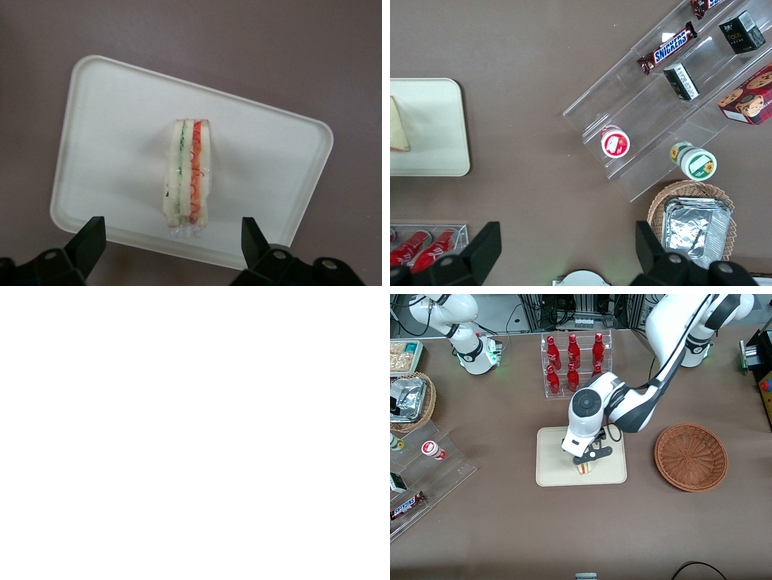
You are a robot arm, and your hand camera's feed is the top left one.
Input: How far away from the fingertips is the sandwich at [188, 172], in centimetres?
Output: 11.9 cm
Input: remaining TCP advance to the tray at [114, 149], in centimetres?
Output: 18.0 cm
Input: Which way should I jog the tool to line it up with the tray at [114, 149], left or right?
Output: left
